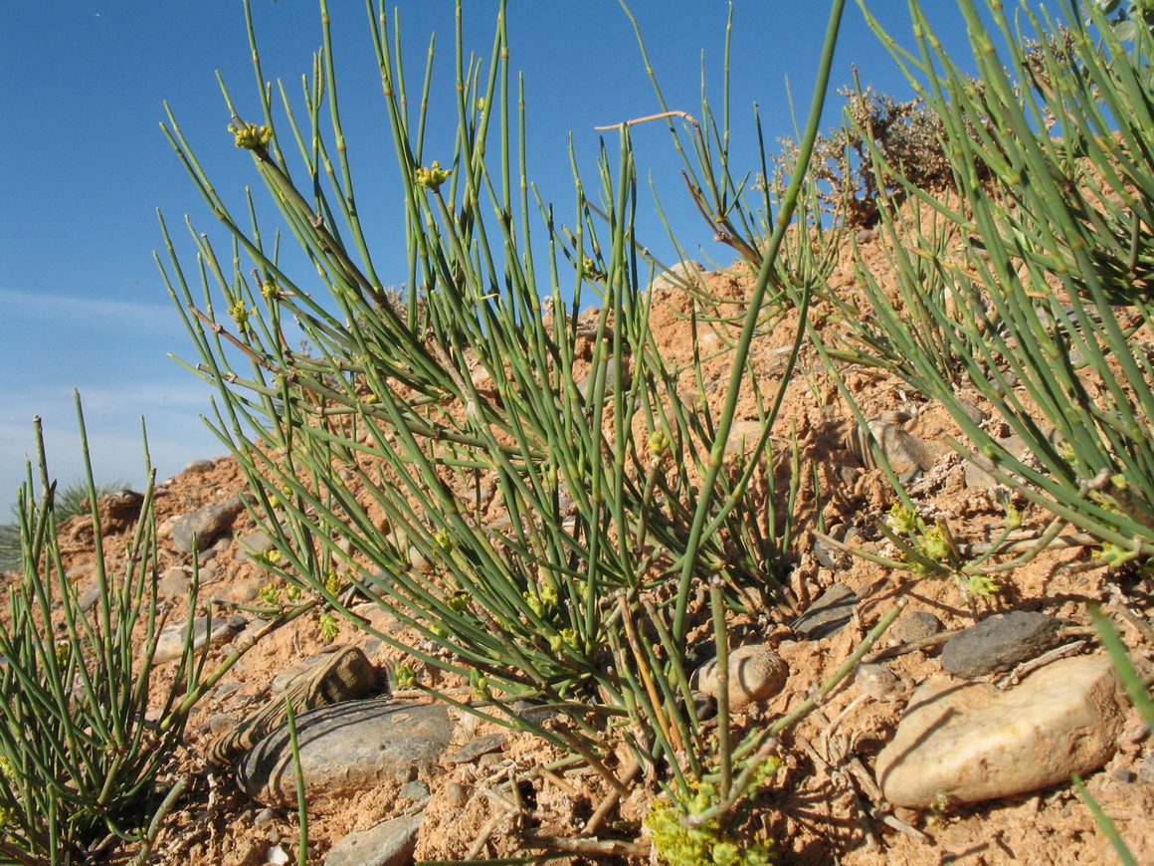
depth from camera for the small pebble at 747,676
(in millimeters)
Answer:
393 millimeters
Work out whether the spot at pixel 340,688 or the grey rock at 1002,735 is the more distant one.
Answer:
the spot at pixel 340,688
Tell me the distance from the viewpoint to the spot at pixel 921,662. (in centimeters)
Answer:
37.5 centimeters
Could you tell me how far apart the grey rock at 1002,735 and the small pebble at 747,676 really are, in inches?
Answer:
4.2 inches
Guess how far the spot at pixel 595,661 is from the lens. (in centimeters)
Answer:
39.4 centimeters
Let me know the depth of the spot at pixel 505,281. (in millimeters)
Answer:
384 millimeters
